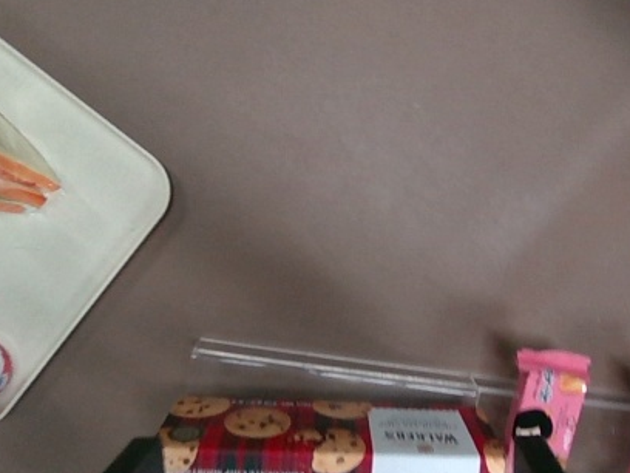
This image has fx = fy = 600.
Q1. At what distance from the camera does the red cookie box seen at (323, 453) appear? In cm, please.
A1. Its depth is about 39.3 centimetres.

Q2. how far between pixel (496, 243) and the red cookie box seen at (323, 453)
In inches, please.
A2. 8.8 inches

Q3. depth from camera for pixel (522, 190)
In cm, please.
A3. About 48.6 centimetres from the camera.

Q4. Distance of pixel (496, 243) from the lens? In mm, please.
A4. The depth is 491 millimetres.

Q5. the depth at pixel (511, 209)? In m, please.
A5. It's about 0.488 metres away.

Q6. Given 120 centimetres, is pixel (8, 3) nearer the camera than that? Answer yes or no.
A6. Yes

